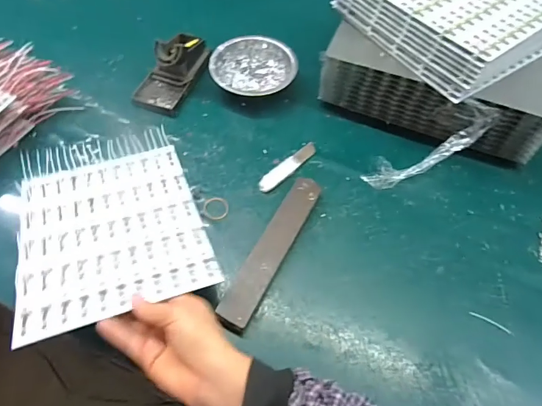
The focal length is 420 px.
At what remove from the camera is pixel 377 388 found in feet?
1.379

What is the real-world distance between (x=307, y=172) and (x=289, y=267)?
13.8 centimetres

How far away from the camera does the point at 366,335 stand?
1.457 feet

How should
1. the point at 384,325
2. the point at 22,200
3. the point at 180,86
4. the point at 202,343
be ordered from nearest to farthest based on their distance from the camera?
the point at 202,343
the point at 384,325
the point at 22,200
the point at 180,86

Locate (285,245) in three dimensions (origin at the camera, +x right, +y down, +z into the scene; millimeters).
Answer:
(15, 48, 478)

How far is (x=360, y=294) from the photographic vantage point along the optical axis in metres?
0.465

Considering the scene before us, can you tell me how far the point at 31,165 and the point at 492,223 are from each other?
1.941 ft

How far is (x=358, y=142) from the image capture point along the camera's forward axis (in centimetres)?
59.1

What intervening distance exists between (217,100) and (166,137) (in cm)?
10.1

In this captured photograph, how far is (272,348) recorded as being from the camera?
43.3cm

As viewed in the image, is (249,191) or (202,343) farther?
(249,191)

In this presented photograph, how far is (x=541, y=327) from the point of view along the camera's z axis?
0.460 meters

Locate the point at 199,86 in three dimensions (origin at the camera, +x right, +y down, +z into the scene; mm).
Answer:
(-110, -178, 621)

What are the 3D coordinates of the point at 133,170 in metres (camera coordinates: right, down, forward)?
(-0.180, -0.042, 0.536)

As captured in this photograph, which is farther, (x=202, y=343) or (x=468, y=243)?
(x=468, y=243)

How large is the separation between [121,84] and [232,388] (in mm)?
486

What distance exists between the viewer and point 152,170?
21.02 inches

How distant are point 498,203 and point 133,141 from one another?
49.0 centimetres

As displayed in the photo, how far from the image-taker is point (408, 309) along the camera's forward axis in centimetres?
46.1

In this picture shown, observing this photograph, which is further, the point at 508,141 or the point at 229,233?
the point at 508,141

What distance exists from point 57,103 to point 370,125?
0.468 metres

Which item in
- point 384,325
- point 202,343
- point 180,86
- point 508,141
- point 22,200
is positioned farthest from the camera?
point 180,86

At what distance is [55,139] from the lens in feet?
1.817
